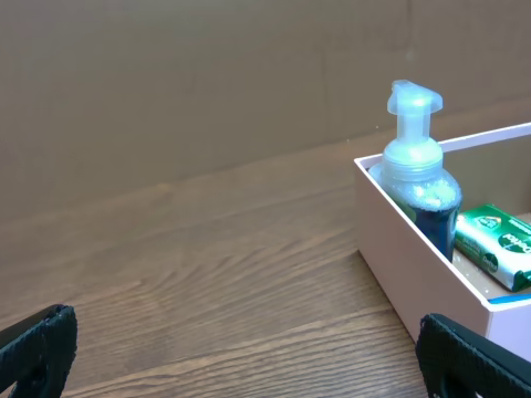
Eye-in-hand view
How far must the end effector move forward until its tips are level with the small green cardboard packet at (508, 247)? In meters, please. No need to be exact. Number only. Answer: 0.18
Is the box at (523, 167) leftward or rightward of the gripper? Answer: right
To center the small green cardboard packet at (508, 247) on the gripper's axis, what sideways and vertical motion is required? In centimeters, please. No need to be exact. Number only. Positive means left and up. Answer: [-22, -9]
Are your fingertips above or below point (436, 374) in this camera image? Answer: above
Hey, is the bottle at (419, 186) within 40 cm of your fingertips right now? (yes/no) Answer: yes
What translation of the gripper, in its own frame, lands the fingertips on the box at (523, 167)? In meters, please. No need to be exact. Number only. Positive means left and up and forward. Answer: [-0.27, -0.05, 0.25]
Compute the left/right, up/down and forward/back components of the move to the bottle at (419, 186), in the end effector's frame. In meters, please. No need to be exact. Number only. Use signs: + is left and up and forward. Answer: [-0.13, -0.03, 0.17]
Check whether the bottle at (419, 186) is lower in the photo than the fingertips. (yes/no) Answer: no
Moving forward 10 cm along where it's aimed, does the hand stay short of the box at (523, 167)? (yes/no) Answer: yes
